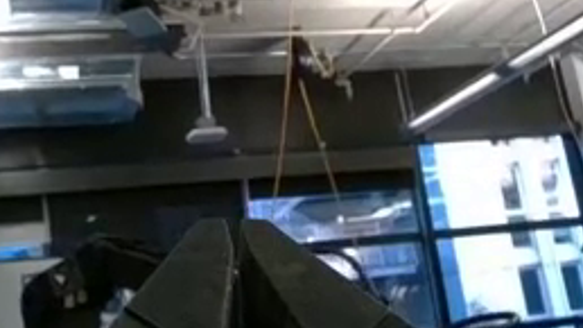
Point 575,274 sits 5.2 m from the camera.
The scene depth at point 322,143 is 5.0 m.
In this image, the depth of point 480,68 is roughly 5.3 m.
